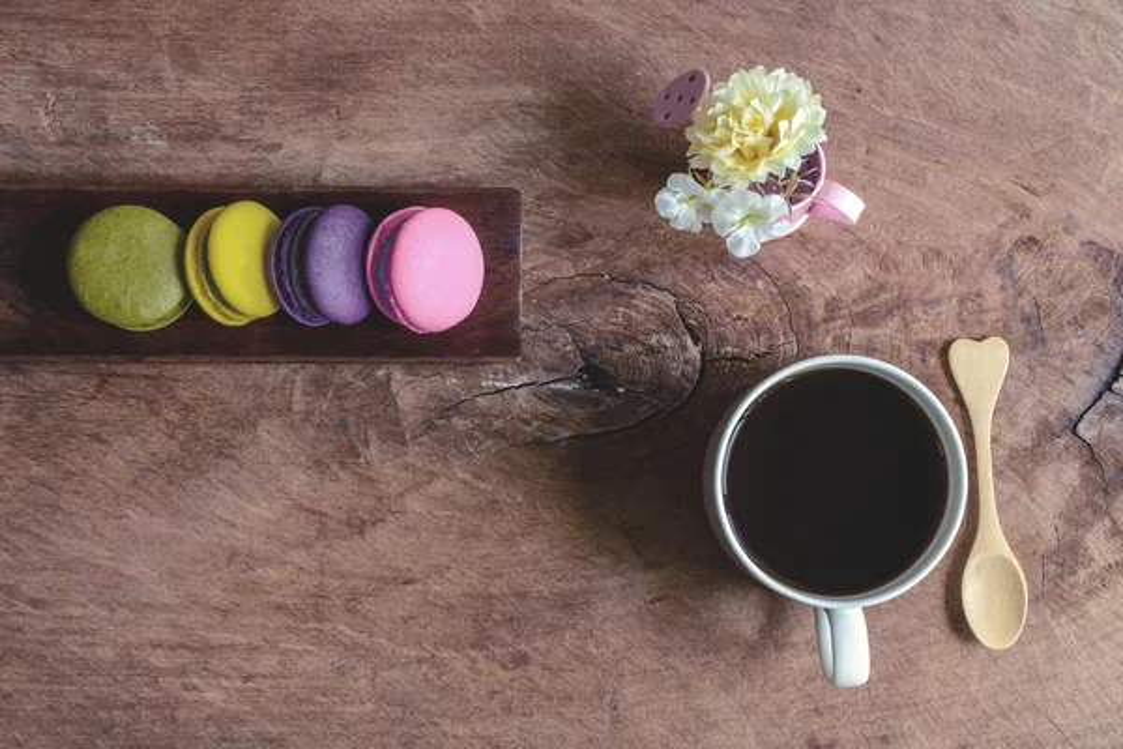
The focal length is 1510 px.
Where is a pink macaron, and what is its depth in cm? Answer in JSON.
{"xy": [425, 268], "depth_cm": 51.3}
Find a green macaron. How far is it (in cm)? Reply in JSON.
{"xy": [130, 268], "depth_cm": 51.9}
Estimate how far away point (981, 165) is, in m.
0.563
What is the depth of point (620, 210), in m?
0.556
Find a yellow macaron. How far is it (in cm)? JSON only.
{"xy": [204, 276], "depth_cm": 52.0}
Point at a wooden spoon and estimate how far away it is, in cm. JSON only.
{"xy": [989, 549], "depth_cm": 55.7}
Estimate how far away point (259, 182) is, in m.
0.551
